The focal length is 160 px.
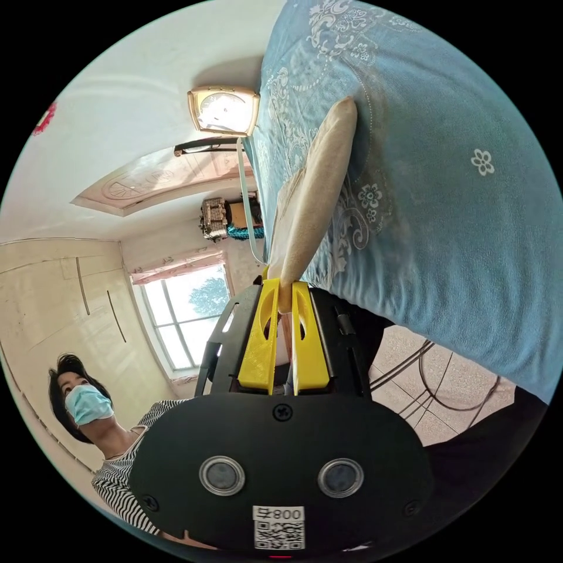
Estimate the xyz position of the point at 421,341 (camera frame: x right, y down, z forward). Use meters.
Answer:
(0.670, 0.257, 0.585)

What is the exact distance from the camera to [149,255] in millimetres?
2496

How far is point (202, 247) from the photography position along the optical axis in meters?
2.736

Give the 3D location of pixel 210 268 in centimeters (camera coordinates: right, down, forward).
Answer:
(-135.0, -35.6, 296.7)

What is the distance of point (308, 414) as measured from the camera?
4.4 centimetres

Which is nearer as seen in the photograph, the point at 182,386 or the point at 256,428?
the point at 256,428

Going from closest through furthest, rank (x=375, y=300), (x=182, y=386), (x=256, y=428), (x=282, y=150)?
(x=256, y=428), (x=375, y=300), (x=282, y=150), (x=182, y=386)

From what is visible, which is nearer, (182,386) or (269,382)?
(269,382)

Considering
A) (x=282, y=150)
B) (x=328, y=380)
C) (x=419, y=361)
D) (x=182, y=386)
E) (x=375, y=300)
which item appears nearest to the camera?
(x=328, y=380)

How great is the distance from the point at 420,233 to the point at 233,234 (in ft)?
8.123

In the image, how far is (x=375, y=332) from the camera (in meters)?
0.387

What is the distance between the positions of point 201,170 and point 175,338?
132.61 inches

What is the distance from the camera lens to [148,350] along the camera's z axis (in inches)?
107.49

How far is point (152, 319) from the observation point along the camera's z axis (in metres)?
2.944

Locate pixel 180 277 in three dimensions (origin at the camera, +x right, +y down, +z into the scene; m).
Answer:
(-1.979, -0.193, 2.889)

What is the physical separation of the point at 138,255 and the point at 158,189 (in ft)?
5.872

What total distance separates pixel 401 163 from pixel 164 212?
2.724 meters

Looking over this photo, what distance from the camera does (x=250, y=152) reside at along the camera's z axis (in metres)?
0.812

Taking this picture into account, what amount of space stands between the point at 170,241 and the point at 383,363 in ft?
11.258

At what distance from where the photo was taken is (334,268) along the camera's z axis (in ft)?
0.992

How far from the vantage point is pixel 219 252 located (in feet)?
9.115

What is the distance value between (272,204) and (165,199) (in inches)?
71.08

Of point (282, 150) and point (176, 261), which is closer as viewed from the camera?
point (282, 150)
